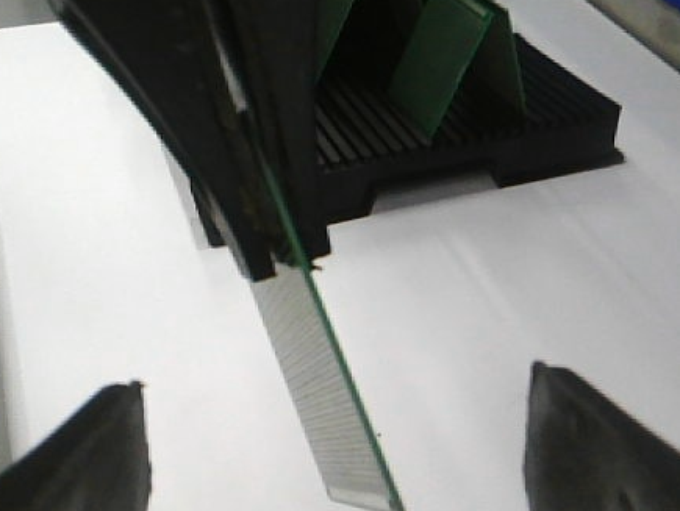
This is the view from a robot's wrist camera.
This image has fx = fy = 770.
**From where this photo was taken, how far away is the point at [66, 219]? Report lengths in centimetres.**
I'd say 41.1 cm.

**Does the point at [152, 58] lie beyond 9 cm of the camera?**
Yes

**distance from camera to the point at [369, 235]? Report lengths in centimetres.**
About 42.4 cm from the camera.

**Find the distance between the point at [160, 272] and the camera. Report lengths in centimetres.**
Close to 39.1 cm.

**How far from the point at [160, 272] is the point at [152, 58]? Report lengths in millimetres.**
I get 275 mm.

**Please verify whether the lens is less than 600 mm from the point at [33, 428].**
Yes

